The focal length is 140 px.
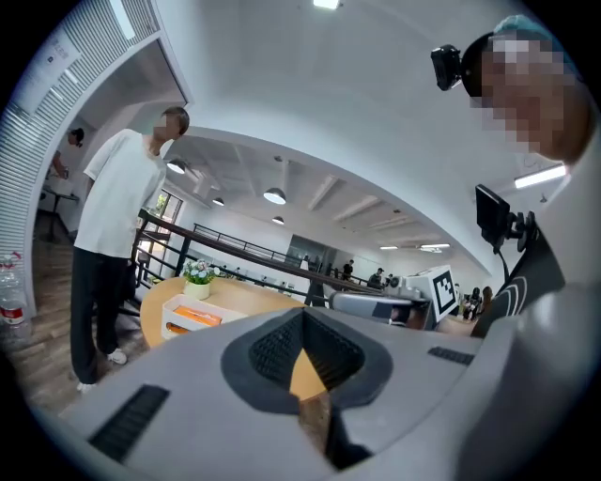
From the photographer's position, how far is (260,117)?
1163 millimetres

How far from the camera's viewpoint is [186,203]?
4350 millimetres

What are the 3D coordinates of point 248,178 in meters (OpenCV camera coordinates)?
(-1.666, -1.922, 4.213)

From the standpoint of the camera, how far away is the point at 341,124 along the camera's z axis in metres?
1.275

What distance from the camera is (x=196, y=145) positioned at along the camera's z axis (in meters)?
2.826

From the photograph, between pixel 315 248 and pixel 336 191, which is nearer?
pixel 336 191

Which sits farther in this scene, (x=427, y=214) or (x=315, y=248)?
(x=315, y=248)

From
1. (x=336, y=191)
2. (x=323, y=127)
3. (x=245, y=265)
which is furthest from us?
(x=245, y=265)

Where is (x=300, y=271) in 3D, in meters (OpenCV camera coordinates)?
(0.005, 0.254, 1.100)

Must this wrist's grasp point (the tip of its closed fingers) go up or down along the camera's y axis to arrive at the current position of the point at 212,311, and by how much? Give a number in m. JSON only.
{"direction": "down", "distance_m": 0.162}

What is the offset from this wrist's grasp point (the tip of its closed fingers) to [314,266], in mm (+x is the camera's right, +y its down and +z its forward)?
(534, 1036, 5408)

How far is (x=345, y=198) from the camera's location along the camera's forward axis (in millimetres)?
4282

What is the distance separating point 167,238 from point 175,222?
0.638m

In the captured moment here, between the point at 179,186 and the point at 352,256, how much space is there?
6727mm

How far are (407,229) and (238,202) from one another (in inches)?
245.12

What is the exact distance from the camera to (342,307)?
147 millimetres

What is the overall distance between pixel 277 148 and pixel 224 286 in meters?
1.257

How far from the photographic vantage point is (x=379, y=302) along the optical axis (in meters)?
0.141

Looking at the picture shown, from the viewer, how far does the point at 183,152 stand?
2.732m

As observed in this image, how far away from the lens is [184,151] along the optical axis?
8.988 ft

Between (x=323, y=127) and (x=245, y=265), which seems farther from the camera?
(x=245, y=265)

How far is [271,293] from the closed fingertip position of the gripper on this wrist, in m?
0.943

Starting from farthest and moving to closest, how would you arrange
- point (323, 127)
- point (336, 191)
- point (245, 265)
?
1. point (245, 265)
2. point (336, 191)
3. point (323, 127)

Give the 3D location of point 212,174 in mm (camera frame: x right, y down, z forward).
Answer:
(-2779, -2051, 3868)

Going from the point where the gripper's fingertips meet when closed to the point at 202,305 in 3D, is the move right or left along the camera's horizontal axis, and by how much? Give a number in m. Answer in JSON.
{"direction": "left", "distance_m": 0.299}

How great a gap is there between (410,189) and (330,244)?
4.227 metres

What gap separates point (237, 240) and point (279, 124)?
15.316 feet
